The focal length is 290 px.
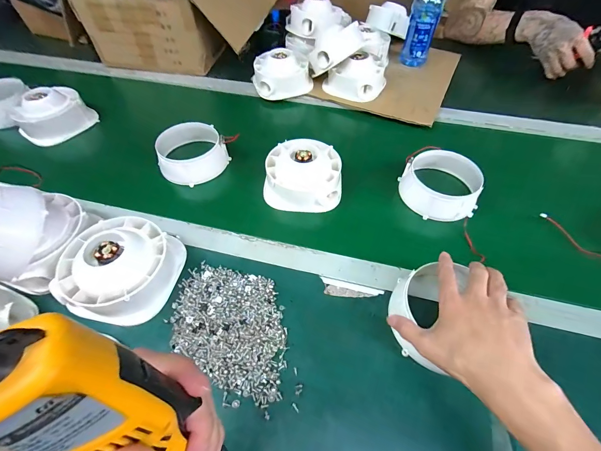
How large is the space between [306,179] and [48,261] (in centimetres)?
37.3

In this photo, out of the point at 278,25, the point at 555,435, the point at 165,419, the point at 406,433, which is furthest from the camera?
the point at 278,25

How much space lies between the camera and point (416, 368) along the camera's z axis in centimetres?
33.3

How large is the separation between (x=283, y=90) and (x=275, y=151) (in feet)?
0.820

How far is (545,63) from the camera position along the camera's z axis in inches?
27.67

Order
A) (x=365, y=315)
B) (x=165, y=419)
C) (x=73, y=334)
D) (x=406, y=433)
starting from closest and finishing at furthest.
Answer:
(x=73, y=334) → (x=165, y=419) → (x=406, y=433) → (x=365, y=315)

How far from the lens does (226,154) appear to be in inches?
21.29

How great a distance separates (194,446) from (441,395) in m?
0.270

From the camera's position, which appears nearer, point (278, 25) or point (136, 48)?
point (136, 48)

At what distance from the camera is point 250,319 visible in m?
0.362

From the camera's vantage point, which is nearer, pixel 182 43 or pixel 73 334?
pixel 73 334

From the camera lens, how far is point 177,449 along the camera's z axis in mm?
157

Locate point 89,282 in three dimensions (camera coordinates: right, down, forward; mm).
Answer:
(-254, 68, 348)

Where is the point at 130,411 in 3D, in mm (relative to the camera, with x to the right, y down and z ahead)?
(-66, 72, 112)

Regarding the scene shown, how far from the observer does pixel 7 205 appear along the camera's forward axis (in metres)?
0.335

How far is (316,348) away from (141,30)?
2.557 ft

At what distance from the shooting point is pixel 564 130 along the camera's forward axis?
2.017 ft

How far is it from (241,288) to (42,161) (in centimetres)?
56.2

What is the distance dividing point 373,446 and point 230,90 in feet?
2.363

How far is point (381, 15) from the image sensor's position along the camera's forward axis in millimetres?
780

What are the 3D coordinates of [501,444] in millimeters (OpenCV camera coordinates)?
(202, 221, 291)

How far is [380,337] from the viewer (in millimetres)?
353

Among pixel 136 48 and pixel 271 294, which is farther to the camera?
pixel 136 48
